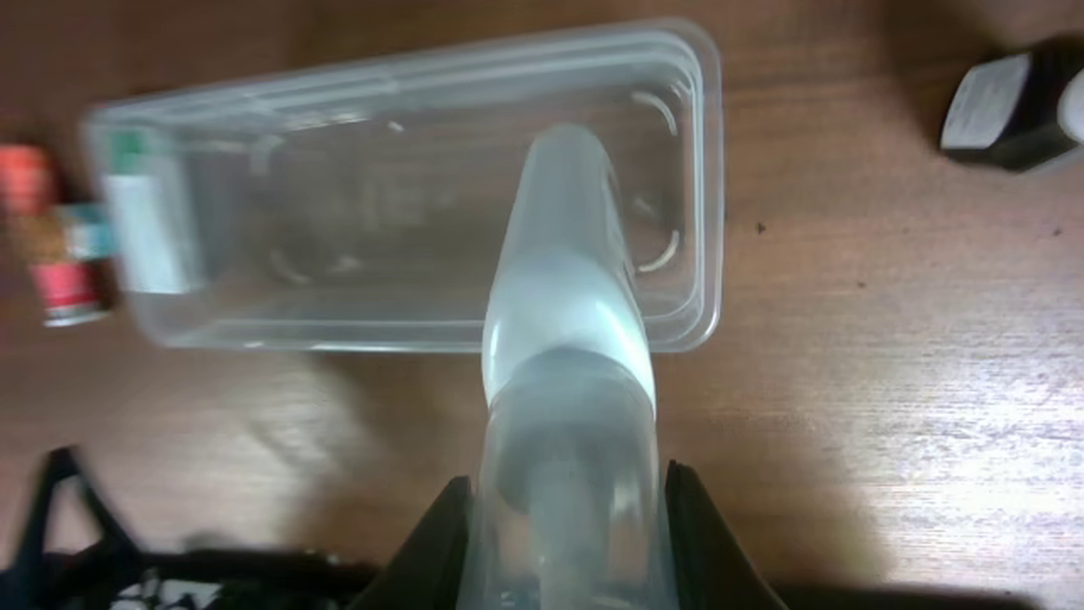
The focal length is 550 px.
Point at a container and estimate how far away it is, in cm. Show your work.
Position in the image: (310, 187)
Opposite edges: (404, 57), (406, 350)
Size in the image = sqrt((406 - 404)**2 + (350 - 57)**2) = 293 px
Physical size ~ 19.6 cm
Depth = focal length * physical size / size in the image = 550 * 19.6 / 293 = 36.8 cm
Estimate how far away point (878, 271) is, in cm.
30.3
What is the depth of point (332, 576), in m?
0.479
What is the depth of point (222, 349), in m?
0.448
